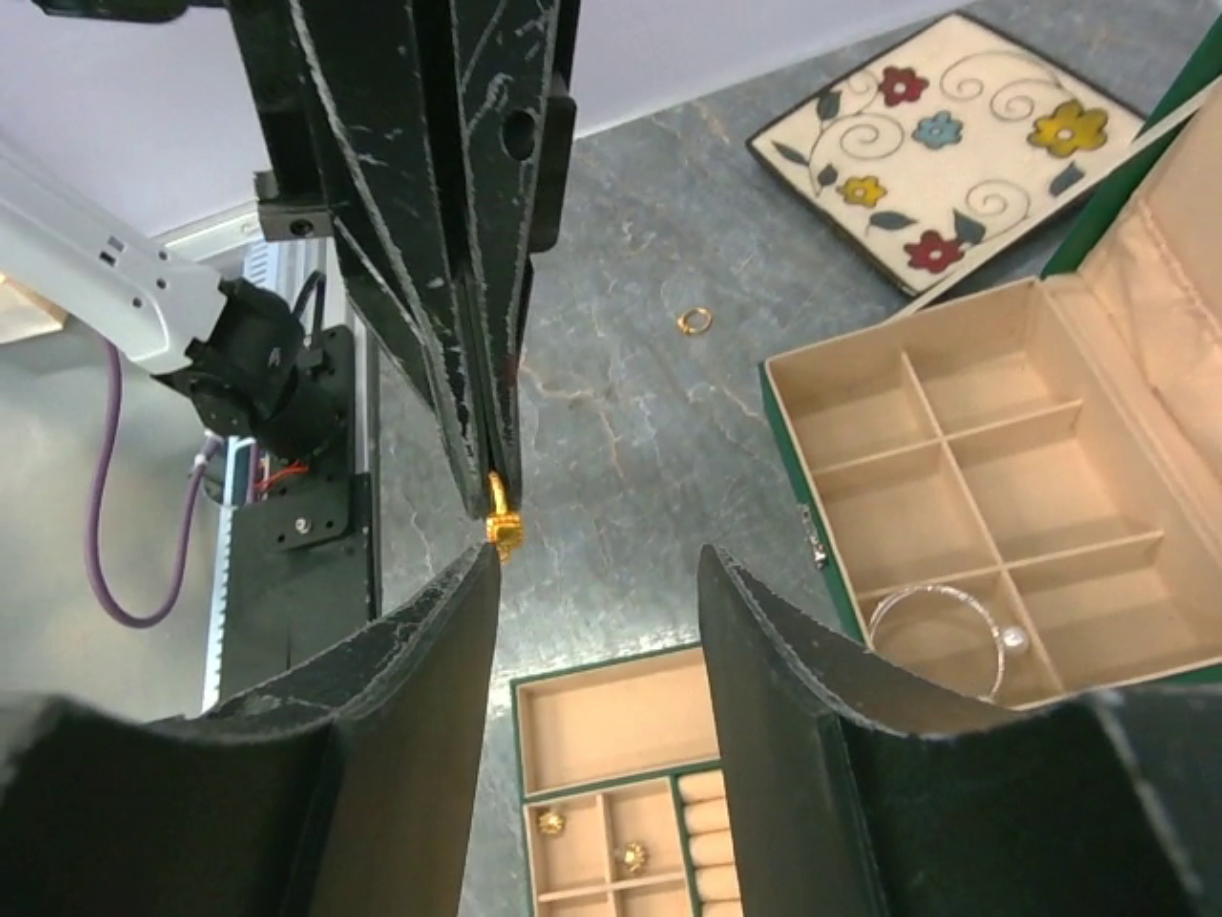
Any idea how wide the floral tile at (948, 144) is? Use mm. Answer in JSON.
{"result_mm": 212}

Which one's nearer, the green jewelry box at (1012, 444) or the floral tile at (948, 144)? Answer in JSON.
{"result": "green jewelry box"}

